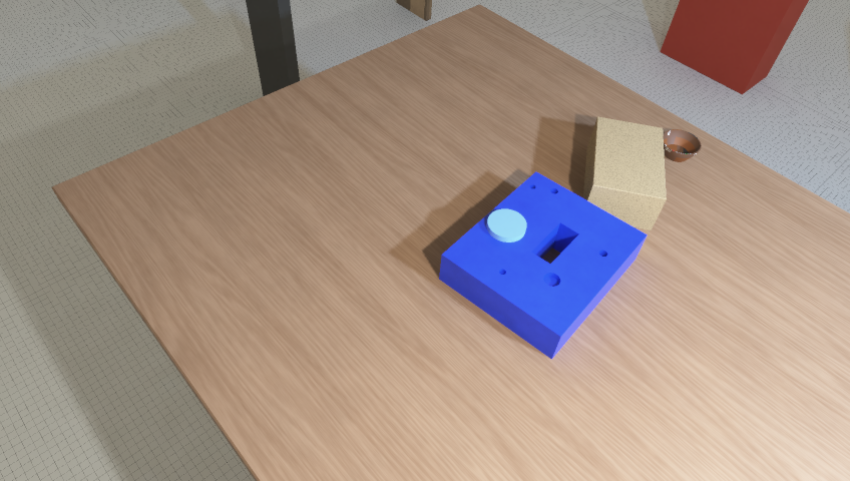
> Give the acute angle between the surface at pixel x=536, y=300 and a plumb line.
90°
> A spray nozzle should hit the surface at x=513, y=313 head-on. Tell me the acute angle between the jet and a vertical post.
90°
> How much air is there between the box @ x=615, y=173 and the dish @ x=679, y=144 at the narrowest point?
0.8 inches
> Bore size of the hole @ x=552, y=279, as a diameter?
0.8 inches
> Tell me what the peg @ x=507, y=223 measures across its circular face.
1.9 inches
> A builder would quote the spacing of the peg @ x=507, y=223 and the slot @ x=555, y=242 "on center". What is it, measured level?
2.5 inches
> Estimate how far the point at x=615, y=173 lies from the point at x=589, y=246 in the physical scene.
5.2 inches
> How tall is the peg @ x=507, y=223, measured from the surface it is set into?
0.3 inches
